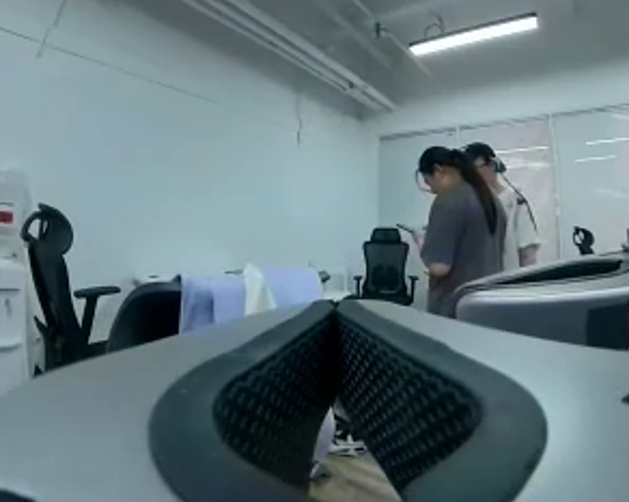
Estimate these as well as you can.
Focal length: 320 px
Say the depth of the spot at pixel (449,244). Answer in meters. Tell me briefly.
It's roughly 1.14 m from the lens.
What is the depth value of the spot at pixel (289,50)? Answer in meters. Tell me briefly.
Roughly 2.43 m from the viewpoint.
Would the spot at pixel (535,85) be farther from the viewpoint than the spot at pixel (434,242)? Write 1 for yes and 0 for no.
1
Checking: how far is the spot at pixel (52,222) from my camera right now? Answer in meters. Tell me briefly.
It's roughly 1.08 m from the lens.
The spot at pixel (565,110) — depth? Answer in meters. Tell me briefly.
2.67 m or so.
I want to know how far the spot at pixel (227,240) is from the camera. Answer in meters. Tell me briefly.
It's roughly 2.72 m from the lens.
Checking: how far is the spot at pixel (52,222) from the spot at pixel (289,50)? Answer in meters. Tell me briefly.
That's roughly 2.27 m.
